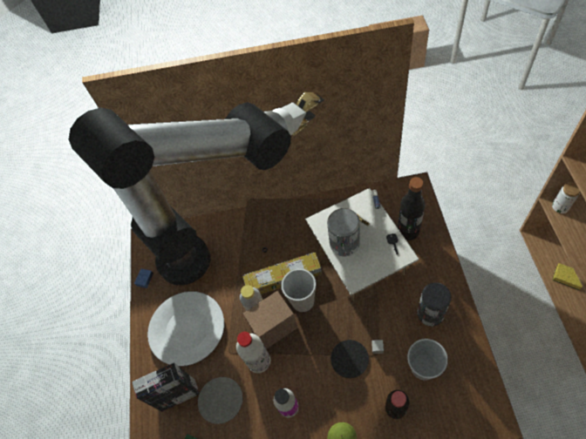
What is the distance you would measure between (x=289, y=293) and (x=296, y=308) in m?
0.044

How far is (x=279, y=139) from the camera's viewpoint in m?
1.127

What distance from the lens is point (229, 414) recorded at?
1.185 m

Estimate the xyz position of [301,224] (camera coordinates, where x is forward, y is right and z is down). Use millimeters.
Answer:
(1417, 24, 13)

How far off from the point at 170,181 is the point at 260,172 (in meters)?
0.303

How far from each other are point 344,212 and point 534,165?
1.537 metres

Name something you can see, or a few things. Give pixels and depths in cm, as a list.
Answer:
- bottle [397,404]: 105.4 cm
- can [433,304]: 113.4 cm
- box [271,320]: 118.4 cm

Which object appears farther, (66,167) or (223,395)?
(66,167)

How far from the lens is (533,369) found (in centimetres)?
186.6

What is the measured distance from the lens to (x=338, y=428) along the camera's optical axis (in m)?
1.093

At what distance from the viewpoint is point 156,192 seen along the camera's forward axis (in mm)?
1100

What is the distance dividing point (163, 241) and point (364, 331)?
1.705ft

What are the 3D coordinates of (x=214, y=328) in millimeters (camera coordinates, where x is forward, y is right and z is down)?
(1285, -192, 270)

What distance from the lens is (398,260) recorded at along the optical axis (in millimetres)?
1211

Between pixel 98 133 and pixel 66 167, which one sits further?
pixel 66 167

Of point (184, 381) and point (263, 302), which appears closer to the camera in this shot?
point (184, 381)

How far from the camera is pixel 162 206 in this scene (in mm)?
1138

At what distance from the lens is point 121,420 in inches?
77.19
